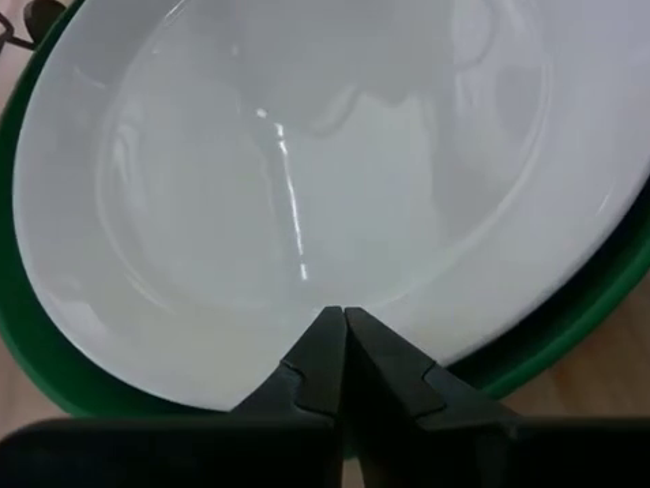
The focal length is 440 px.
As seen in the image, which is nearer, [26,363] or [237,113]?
[26,363]

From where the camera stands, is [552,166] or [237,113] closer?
[552,166]

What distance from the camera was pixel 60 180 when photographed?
16.4 centimetres

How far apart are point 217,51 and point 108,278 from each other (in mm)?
107

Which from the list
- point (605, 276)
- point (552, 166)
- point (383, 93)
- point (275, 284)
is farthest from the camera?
point (383, 93)

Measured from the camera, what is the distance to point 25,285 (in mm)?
146

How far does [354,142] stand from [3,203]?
0.133 metres

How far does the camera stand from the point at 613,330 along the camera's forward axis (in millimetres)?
114

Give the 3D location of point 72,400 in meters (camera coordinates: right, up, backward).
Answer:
(-0.072, -0.045, -0.122)

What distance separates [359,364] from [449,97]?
0.343 feet

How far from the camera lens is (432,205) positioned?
5.40 inches

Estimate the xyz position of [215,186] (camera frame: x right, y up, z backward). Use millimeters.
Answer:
(-41, 22, -165)

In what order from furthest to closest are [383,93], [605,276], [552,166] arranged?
1. [383,93]
2. [552,166]
3. [605,276]

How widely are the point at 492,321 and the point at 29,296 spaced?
0.145 metres

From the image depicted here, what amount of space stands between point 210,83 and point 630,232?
15.7 centimetres

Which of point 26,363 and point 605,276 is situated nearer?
point 605,276

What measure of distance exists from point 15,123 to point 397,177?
0.153 metres

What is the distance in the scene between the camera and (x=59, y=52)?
17.6cm

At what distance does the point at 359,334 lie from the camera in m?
0.088

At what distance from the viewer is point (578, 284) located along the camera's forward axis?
0.332 feet

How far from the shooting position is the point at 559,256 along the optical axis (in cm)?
10.2

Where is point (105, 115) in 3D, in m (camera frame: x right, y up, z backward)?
(-0.092, 0.054, -0.181)

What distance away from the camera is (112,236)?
0.520 feet
